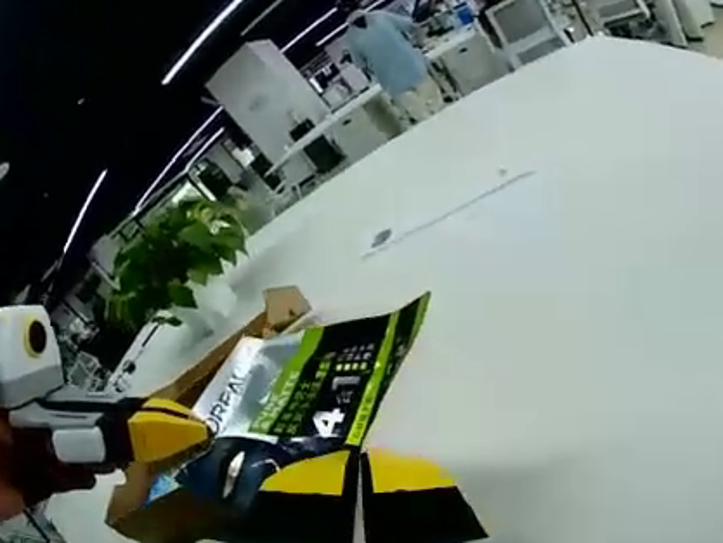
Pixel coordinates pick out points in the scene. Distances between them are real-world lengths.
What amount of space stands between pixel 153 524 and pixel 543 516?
37.5cm

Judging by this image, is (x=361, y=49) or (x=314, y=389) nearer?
(x=314, y=389)

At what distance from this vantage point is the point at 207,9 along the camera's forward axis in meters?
3.130

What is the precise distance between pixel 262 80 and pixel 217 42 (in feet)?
3.226

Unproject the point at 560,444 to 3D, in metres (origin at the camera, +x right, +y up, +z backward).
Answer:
(0.125, -0.106, -0.184)

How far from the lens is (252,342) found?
23.6cm

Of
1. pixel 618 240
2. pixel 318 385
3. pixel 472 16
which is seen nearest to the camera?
pixel 318 385

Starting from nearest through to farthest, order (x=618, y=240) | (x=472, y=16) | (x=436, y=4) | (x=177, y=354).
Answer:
(x=618, y=240)
(x=177, y=354)
(x=472, y=16)
(x=436, y=4)

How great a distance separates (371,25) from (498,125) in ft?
7.152

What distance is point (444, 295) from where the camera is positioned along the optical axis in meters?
0.370

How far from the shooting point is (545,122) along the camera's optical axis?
51.2 centimetres

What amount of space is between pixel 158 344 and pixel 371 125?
261.7 centimetres

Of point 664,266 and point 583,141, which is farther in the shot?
point 583,141

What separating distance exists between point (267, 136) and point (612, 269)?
5844mm

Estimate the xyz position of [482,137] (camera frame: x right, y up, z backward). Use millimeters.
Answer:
(224, 250, -622)

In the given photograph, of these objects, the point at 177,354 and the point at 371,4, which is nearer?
the point at 177,354

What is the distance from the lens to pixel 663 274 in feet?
0.687

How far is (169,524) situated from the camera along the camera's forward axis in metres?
0.275

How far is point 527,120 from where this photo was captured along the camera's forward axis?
55.8 centimetres

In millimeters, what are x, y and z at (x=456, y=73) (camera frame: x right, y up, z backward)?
(756, 1583, -2542)

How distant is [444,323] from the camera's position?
0.340 meters

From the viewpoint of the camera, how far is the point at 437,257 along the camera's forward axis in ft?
1.415

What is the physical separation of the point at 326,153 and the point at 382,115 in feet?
5.344
